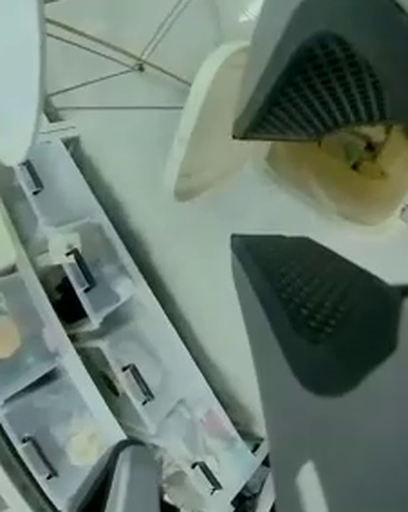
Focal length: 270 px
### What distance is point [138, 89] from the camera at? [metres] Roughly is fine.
0.9 m.

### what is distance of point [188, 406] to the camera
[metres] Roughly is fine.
1.3 m.

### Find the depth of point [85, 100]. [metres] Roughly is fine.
1.1 m.

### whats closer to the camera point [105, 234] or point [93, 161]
Point [105, 234].

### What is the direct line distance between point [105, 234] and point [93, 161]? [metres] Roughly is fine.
0.5 m.

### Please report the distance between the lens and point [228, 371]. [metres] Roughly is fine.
1.4 m.

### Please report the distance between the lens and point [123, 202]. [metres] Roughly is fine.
1.3 m.

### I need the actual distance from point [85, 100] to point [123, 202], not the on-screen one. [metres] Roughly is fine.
0.6 m.

